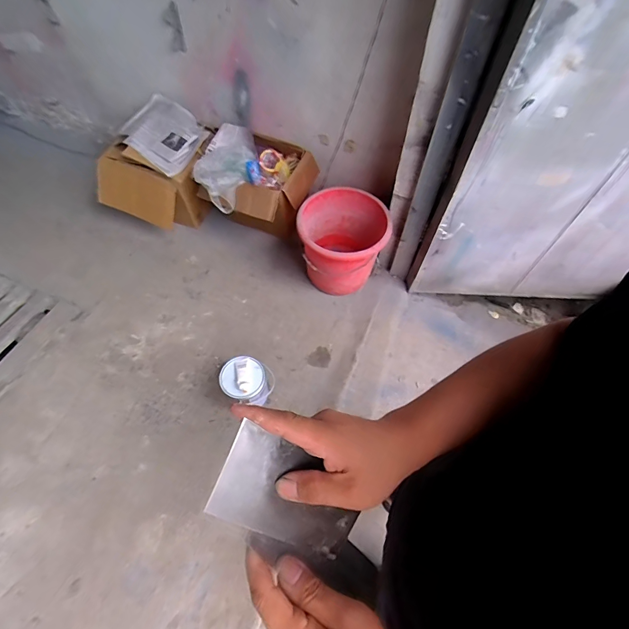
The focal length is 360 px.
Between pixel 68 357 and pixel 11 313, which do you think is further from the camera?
pixel 11 313

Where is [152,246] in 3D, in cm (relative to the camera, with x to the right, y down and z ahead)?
(-84.2, -35.5, 187.5)

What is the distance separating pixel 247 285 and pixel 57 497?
1.06 metres

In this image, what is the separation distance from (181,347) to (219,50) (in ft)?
4.16

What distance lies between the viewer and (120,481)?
1231 mm

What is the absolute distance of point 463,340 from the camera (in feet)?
5.39

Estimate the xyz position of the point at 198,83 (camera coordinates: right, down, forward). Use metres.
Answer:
(-0.539, -1.075, 1.673)

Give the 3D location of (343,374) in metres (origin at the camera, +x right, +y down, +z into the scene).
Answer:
(0.115, 0.238, 1.440)

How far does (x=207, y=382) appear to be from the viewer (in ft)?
4.67

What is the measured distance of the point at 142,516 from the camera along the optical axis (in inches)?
47.29

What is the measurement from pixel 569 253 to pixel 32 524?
219.1 centimetres

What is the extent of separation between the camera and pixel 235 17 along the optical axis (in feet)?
4.53

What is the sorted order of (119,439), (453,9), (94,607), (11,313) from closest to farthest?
(453,9) < (94,607) < (119,439) < (11,313)

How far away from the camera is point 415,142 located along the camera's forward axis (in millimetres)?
1222

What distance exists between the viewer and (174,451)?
4.164ft

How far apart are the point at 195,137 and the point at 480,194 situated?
1.29 meters

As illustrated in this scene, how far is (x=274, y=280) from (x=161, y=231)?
28.83 inches

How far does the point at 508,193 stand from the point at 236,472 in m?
1.25

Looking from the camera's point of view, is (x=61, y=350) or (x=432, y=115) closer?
(x=432, y=115)

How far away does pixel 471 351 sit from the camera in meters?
1.59

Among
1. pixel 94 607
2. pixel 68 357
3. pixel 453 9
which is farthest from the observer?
pixel 68 357

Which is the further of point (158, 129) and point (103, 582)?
point (158, 129)

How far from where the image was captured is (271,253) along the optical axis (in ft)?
5.84
